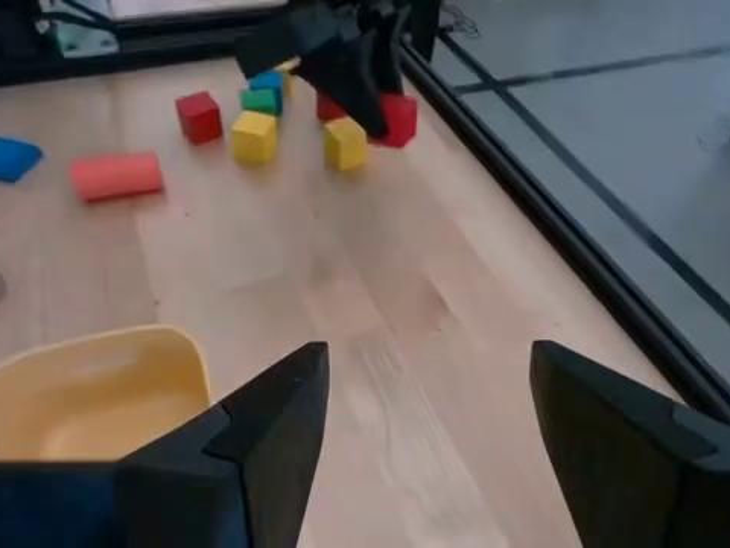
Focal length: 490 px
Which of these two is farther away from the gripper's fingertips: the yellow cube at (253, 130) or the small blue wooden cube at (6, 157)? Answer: the small blue wooden cube
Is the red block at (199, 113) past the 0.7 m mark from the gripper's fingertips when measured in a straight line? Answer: no
